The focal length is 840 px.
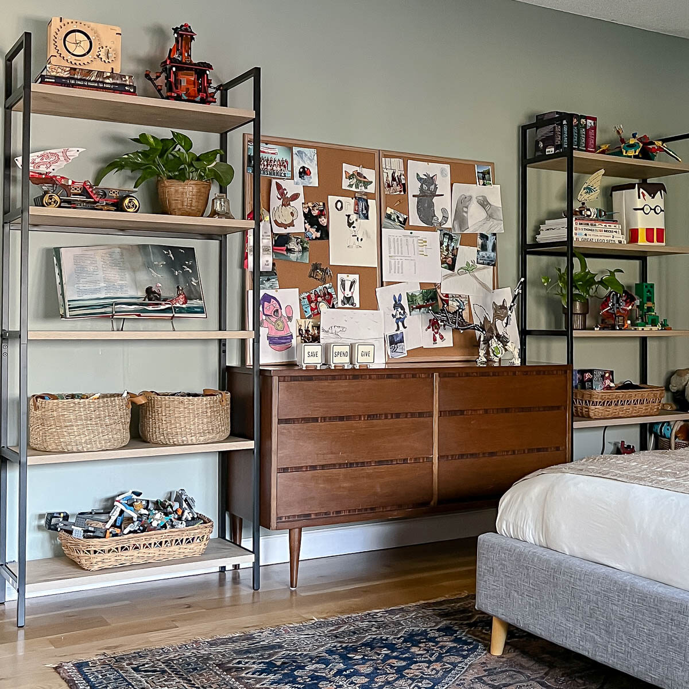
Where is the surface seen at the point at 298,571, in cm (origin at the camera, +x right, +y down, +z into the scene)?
(-18, 91, 338)

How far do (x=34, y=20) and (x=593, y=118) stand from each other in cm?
255

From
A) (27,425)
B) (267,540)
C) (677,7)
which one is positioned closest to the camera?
(27,425)

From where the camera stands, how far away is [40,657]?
2477mm

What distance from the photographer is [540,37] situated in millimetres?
4172

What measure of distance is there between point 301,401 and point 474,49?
198 cm

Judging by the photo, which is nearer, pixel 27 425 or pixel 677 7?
pixel 27 425

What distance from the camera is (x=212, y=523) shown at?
10.3 ft

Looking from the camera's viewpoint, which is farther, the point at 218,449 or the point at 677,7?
the point at 677,7

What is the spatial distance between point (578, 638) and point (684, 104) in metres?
3.50

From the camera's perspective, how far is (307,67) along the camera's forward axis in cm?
359

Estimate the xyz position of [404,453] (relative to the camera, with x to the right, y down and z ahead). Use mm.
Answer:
(239, 435, 3350)

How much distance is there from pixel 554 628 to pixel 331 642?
701mm

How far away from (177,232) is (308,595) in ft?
4.86

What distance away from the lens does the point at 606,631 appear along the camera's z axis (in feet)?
7.00

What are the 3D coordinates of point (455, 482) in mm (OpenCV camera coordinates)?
(458, 569, 3475)

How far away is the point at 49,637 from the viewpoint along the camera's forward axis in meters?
2.64

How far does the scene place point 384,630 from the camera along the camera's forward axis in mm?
2703

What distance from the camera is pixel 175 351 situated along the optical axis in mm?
3350

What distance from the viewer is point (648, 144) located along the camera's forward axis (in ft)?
13.9

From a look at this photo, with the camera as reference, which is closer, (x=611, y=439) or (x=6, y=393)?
(x=6, y=393)

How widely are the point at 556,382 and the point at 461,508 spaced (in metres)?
0.72

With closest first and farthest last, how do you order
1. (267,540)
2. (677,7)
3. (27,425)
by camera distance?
(27,425)
(267,540)
(677,7)
